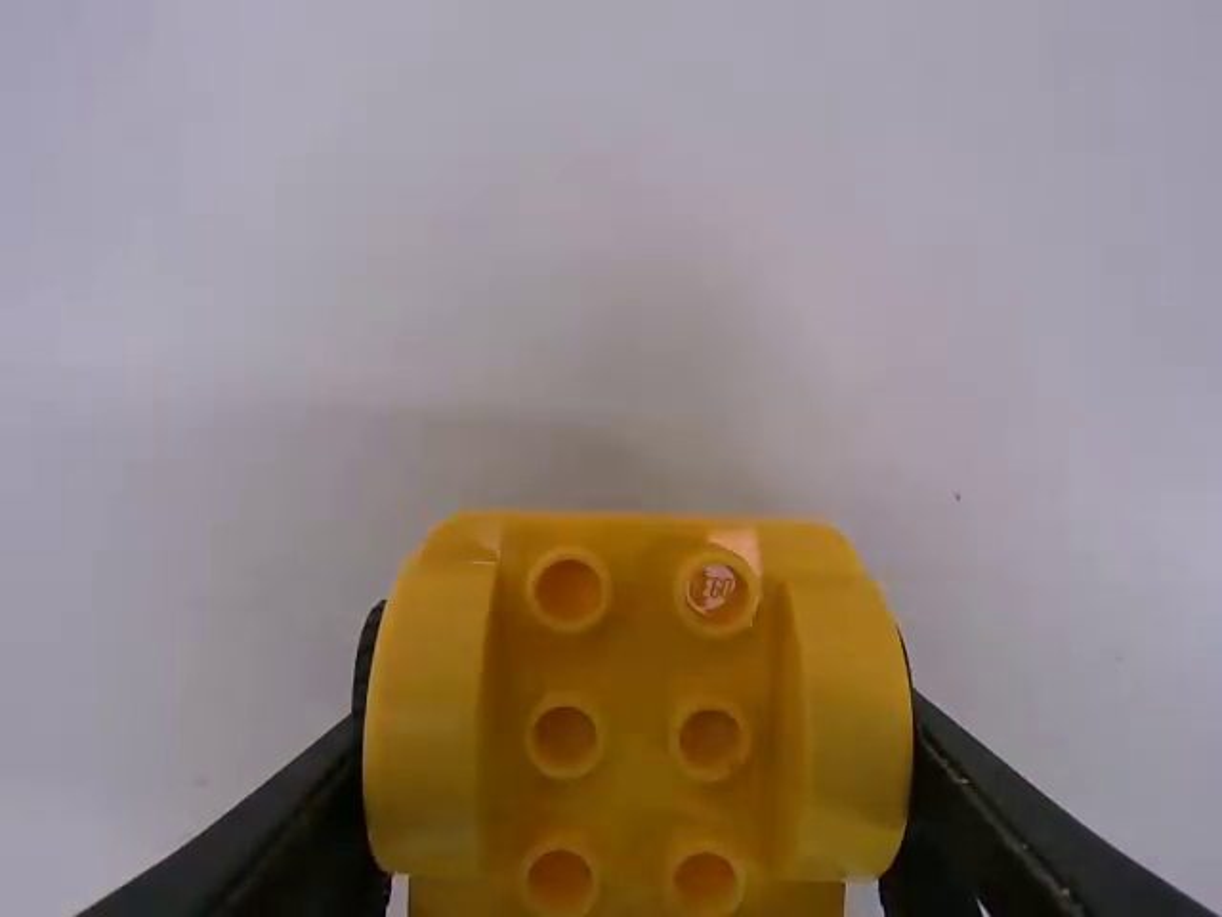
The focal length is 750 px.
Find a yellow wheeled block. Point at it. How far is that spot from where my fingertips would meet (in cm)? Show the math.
Where the fingertips would meet: at (631, 736), depth: about 9.5 cm
Yellow wheeled block: at (631, 715), depth: about 7.8 cm
Forward = object depth - fingertip depth = 7.8 - 9.5 = -1.7 cm
Right of the fingertips: about 0.0 cm
Down from the fingertips: about -0.8 cm
Straight-line distance = sqrt(forward^2 + right^2 + down^2) = sqrt((-1.7)^2 + 0.0^2 + (-0.8)^2) = 1.9 cm
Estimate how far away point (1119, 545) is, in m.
0.117
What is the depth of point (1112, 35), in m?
0.106
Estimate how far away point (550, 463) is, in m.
0.119
